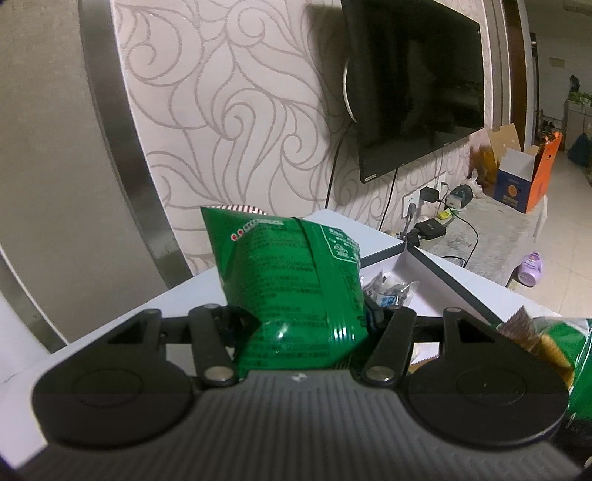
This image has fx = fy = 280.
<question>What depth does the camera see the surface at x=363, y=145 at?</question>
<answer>about 61.4 centimeters</answer>
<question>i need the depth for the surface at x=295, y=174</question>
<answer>about 63.6 centimeters</answer>
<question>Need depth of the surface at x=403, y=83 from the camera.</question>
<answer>about 61.9 centimeters</answer>
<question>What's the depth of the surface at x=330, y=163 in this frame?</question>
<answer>about 68.3 centimeters</answer>
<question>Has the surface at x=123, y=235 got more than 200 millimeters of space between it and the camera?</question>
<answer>yes</answer>
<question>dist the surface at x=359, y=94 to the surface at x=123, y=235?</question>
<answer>about 55.3 centimeters</answer>
